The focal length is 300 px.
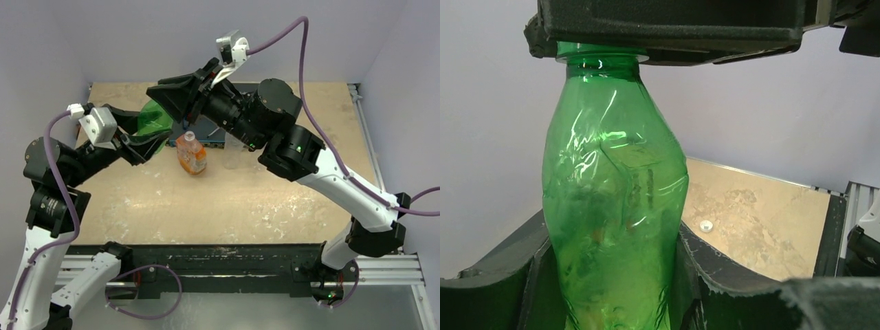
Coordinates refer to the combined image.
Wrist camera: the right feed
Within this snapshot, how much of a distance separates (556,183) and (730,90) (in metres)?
0.821

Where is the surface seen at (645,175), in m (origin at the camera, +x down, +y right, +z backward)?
(0.003, -0.005, -0.097)

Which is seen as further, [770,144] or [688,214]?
[770,144]

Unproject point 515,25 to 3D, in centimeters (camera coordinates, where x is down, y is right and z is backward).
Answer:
(-31.0, -32.1, -62.9)

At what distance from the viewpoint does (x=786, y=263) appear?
659 mm

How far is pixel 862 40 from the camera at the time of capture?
0.195 m

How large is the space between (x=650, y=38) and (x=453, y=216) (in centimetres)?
73.5

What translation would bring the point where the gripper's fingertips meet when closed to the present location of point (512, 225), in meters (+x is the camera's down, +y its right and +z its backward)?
(0.140, -0.381, -0.625)

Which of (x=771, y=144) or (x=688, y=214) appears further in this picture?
(x=771, y=144)

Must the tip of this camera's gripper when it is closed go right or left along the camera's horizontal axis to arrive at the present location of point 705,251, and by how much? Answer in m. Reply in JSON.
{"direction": "right", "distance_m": 0.033}

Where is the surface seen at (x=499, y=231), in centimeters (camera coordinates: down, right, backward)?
(17.6, -42.2, -74.2)

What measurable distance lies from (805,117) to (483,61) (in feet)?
2.564

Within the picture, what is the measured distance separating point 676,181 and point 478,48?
0.659m

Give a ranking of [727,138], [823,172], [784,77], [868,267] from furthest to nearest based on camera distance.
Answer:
[727,138] → [823,172] → [784,77] → [868,267]

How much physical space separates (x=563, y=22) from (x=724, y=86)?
32.39 inches

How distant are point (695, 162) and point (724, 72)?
0.295 metres

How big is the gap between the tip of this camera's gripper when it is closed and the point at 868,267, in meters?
0.608

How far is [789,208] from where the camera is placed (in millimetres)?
790

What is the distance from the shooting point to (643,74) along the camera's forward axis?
3.168ft

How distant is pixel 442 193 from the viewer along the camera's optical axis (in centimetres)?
60.0

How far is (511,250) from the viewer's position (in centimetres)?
8.6

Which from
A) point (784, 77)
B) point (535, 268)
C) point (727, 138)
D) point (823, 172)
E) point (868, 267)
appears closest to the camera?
point (535, 268)

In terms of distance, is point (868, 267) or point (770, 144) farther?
point (770, 144)

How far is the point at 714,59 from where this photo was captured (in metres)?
0.123

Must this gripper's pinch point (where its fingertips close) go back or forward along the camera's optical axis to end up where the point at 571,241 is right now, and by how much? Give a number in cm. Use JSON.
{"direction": "back", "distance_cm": 5.1}

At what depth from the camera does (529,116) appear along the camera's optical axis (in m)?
0.733

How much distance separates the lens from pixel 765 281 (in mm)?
66
